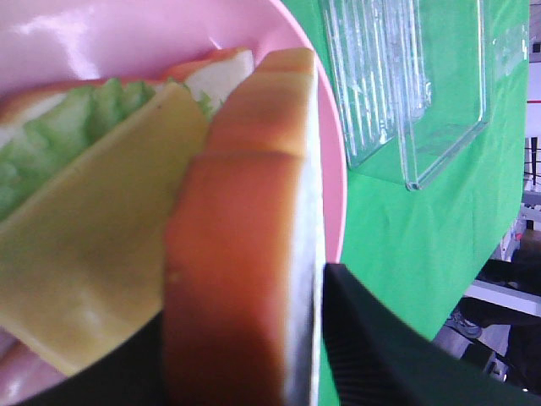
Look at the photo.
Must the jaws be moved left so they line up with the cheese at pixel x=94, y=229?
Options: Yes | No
Yes
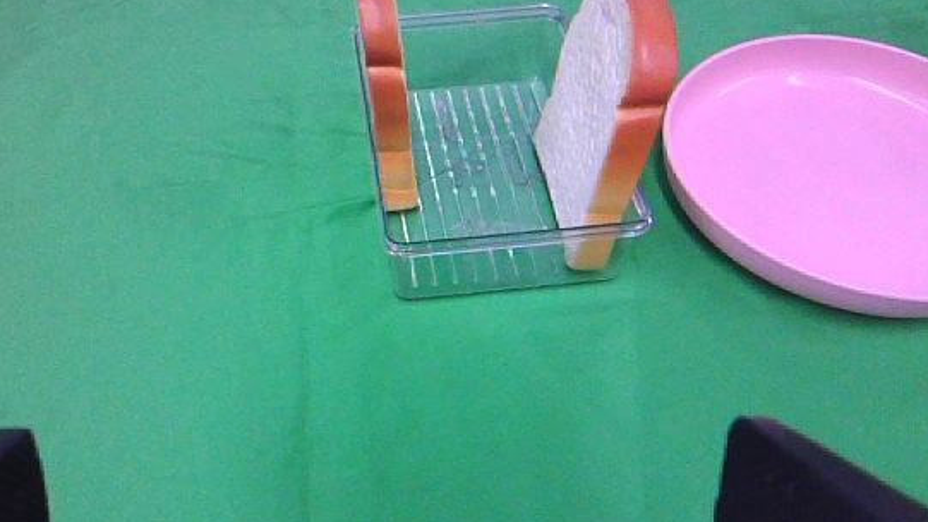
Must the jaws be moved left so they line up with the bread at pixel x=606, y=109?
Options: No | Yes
No
